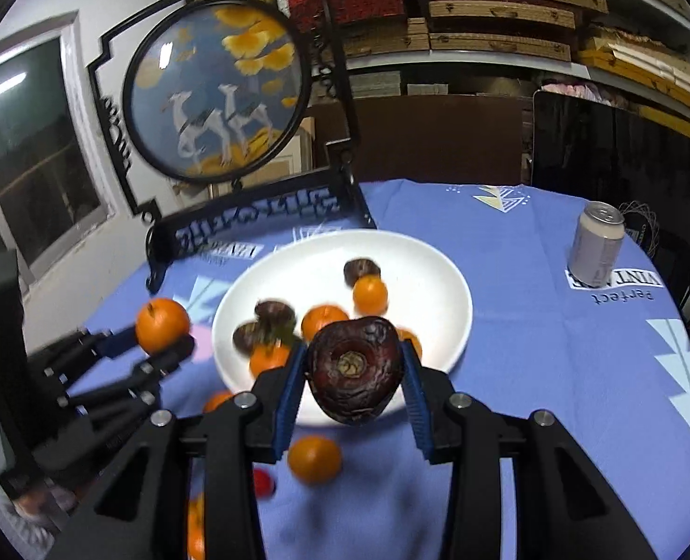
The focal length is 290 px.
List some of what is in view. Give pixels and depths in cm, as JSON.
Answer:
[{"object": "orange fruit", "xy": [315, 459], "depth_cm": 16.2}, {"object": "dark purple fruit", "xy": [355, 369], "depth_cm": 10.8}, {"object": "blue tablecloth", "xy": [539, 350], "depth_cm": 21.8}]

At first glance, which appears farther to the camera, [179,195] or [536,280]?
[179,195]

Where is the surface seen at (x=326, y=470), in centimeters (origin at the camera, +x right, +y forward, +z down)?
(-1.3, 16.1, 12.7)

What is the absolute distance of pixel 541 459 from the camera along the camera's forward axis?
0.047 m

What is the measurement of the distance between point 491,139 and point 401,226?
0.730m

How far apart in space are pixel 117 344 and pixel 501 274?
0.387 m

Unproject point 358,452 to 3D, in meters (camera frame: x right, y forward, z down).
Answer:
(0.010, 0.189, 0.130)

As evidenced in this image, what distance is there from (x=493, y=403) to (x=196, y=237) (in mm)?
489

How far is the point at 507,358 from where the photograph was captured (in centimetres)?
22.3

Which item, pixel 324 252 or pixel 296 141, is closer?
pixel 324 252

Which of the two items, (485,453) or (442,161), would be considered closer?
(485,453)

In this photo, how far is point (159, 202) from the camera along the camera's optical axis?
1186 millimetres

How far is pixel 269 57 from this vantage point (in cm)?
30.3

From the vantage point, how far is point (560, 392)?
0.180 meters

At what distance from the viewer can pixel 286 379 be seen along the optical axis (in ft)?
0.299

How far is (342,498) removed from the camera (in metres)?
0.161

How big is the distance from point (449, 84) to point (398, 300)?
0.988 metres

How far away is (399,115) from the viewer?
93.4 centimetres
